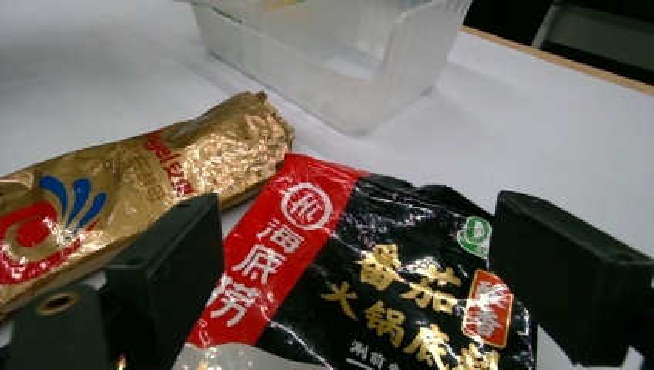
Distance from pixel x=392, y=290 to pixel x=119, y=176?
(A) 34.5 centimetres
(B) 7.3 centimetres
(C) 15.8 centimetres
(C)
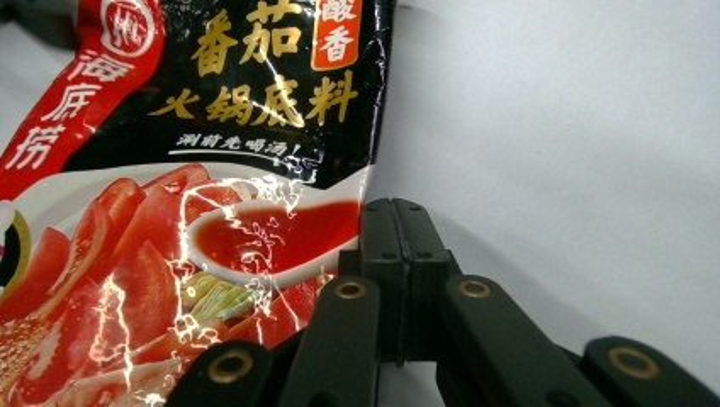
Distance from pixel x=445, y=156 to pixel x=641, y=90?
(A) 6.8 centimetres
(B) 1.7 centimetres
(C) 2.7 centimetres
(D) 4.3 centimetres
(A)
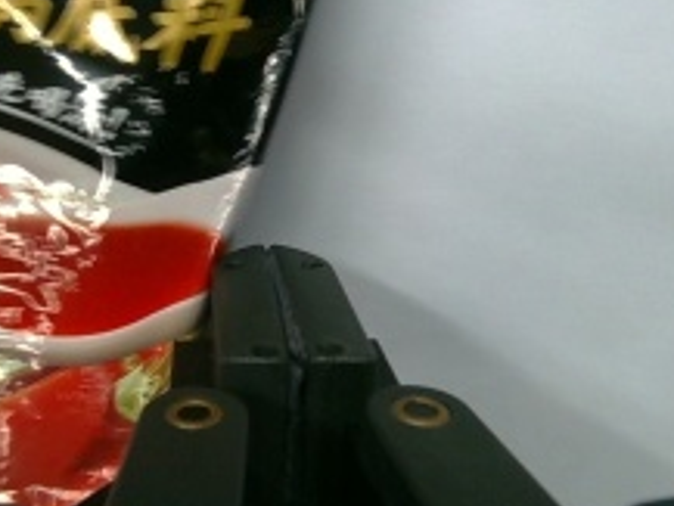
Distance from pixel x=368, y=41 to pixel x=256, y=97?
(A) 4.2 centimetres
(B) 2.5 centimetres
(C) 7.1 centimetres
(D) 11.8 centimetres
(A)
